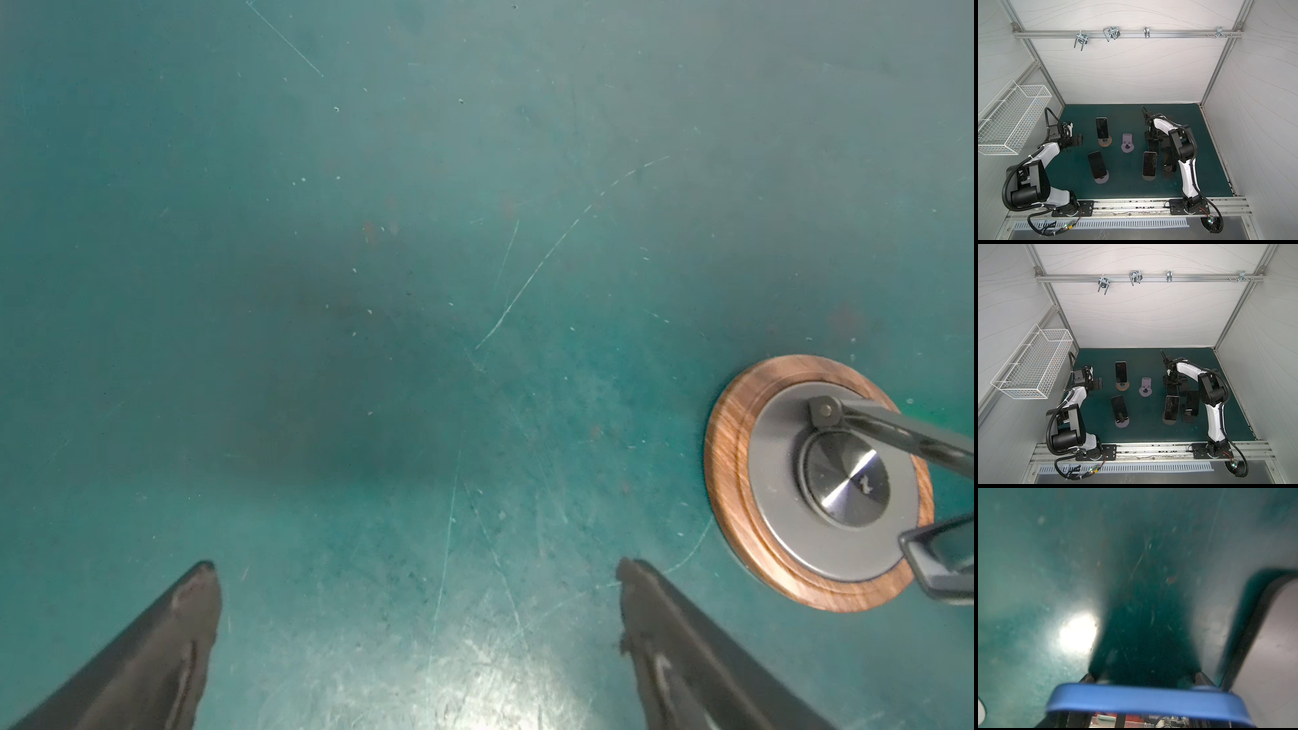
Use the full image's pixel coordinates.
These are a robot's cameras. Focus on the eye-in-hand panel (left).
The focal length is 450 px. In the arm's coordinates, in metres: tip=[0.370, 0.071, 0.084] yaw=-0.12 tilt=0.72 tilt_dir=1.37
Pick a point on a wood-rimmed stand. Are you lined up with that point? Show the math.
Wood-rimmed stand: at (817, 482)
Going straight down, the gripper lands at: (404, 542)
Error right in the image ≈ 0.159 m
Error up in the image ≈ 0.018 m
Image right, in the arm's axes = (cos(yaw), sin(yaw)) = (cos(-0.12), sin(-0.12)) = (0.993, -0.120)
Image up, in the arm's axes = (-sin(yaw), cos(yaw)) = (0.120, 0.993)
Move = error right * image right + error up * image up = 0.159 * (0.993, -0.120) + 0.018 * (0.120, 0.993) = (0.160, -0.001) m
Target = tip + move = (0.370, 0.071) + (0.160, -0.001) = (0.530, 0.070) m
Distance to move = sqrt(0.160^2 + (-0.001)^2) = 0.160 m
Lined up (within 0.02 m)? 0.160 >= 0.02, so no
